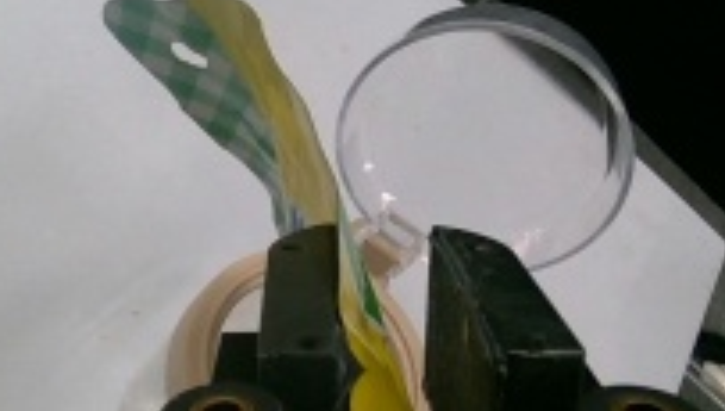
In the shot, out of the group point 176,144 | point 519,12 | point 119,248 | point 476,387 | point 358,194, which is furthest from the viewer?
point 176,144

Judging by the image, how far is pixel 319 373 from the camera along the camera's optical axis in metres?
0.08

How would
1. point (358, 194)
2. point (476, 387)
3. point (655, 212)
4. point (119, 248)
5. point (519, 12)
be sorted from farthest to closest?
point (655, 212)
point (119, 248)
point (358, 194)
point (519, 12)
point (476, 387)

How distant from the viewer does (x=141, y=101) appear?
0.35 meters

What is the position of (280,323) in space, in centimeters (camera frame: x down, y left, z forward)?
(1.3, 0.9, 8.7)

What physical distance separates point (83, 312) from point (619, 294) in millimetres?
286

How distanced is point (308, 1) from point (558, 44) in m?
0.26

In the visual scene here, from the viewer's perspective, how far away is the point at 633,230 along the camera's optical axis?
1.521ft

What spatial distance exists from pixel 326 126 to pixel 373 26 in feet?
0.26

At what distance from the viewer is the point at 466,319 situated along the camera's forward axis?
91 mm

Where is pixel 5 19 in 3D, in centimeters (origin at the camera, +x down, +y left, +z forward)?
(-8.1, 15.6, 33.5)

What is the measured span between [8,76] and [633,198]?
1.150 ft

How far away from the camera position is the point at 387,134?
223 millimetres

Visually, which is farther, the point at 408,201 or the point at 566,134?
the point at 408,201

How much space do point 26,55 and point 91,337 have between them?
0.427ft

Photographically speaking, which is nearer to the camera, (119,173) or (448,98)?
(448,98)

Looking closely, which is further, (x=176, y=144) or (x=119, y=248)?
(x=176, y=144)

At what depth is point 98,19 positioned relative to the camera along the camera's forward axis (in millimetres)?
358

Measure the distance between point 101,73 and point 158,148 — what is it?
4.3 centimetres

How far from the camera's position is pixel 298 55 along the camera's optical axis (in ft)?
1.33

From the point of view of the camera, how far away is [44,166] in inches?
12.24

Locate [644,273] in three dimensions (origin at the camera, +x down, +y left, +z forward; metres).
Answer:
(0.039, -0.159, 0.450)

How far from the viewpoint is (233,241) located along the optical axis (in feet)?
1.10
